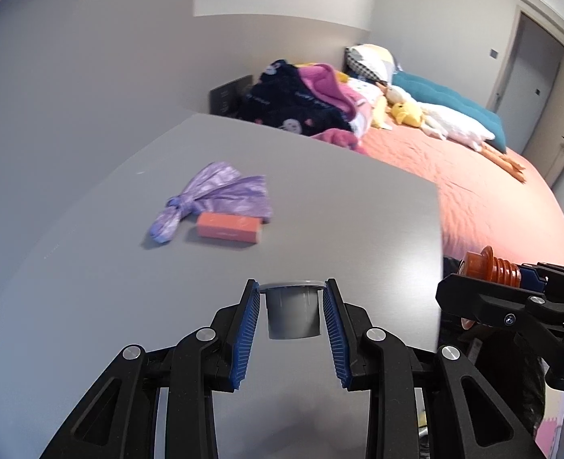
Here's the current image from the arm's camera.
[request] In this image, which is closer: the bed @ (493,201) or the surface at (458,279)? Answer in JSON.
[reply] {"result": "surface at (458,279)"}
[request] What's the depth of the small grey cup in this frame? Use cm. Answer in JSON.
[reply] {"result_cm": 10.4}
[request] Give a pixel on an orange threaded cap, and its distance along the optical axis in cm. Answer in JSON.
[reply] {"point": [490, 267], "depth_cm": 8.3}
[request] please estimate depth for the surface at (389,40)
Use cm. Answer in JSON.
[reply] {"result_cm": 190.8}
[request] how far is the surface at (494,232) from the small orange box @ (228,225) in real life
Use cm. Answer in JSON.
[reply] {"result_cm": 102.5}
